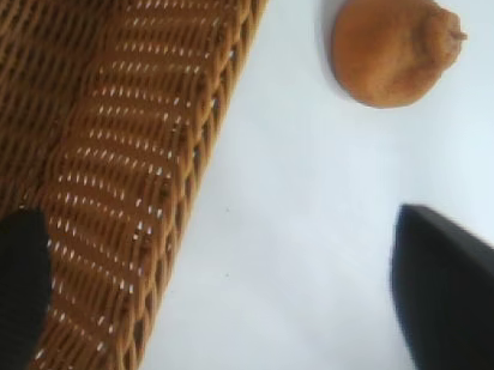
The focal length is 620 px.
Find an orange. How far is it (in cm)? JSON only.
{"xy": [391, 46], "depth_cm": 39.6}
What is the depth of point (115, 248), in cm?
26.0
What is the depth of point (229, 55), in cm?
25.6
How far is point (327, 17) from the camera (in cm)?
42.1
